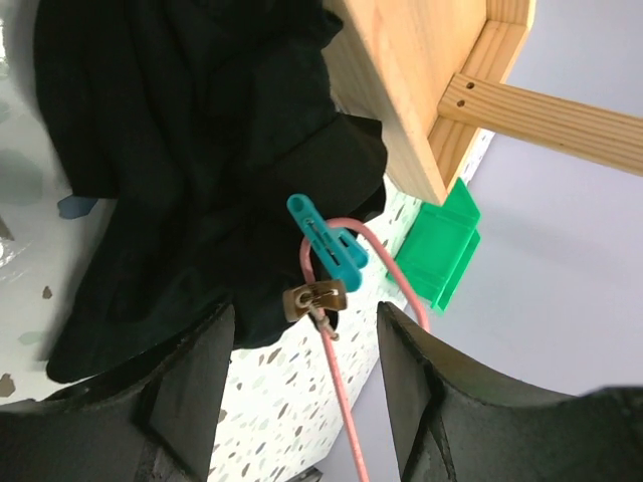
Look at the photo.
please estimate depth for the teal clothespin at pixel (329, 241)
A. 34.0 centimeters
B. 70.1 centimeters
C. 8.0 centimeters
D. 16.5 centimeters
D.

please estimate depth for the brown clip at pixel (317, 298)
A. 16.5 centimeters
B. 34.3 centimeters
A.

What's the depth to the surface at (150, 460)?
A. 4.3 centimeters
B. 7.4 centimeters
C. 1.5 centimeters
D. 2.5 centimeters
B.

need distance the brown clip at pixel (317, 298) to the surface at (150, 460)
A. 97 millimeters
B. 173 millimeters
A.

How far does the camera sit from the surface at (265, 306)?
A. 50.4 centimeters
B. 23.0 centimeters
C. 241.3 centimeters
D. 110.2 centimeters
B.

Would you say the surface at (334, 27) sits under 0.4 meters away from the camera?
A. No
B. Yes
B.

